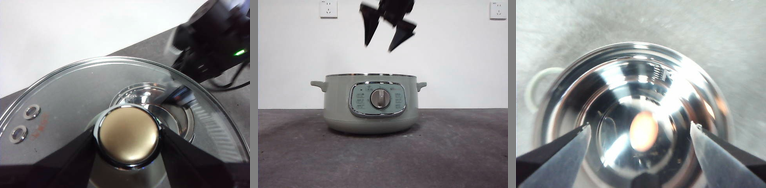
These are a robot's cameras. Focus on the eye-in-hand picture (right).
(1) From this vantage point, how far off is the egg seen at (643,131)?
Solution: 27.5 centimetres
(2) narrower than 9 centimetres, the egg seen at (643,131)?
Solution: yes
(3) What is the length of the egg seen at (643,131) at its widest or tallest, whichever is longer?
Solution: 6.6 centimetres
